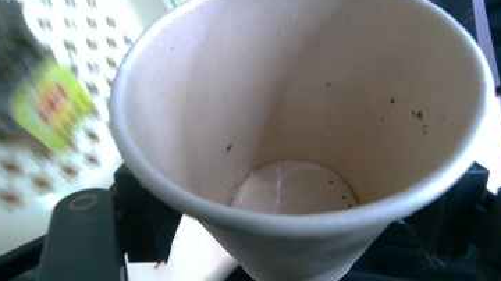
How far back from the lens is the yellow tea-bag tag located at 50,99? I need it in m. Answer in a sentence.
The camera sees the yellow tea-bag tag located at 50,99 at a depth of 0.121 meters.
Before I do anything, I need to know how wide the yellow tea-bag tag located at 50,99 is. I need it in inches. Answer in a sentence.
The width of the yellow tea-bag tag located at 50,99 is 1.1 inches.
